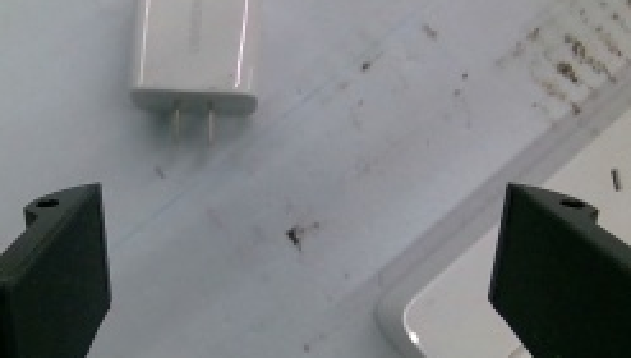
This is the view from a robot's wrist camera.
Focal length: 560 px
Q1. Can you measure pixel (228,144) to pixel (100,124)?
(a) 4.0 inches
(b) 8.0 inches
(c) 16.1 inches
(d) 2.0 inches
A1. d

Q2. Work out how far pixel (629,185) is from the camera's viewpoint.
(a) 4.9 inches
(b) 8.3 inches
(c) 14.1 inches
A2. b

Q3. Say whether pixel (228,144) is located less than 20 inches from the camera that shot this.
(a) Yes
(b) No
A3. a

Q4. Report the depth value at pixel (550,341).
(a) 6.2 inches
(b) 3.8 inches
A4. b

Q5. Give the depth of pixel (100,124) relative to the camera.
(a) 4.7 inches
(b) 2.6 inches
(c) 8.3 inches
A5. c

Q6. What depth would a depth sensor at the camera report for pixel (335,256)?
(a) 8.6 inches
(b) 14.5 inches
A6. a

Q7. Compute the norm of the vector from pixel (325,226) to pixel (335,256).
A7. 0.5 inches

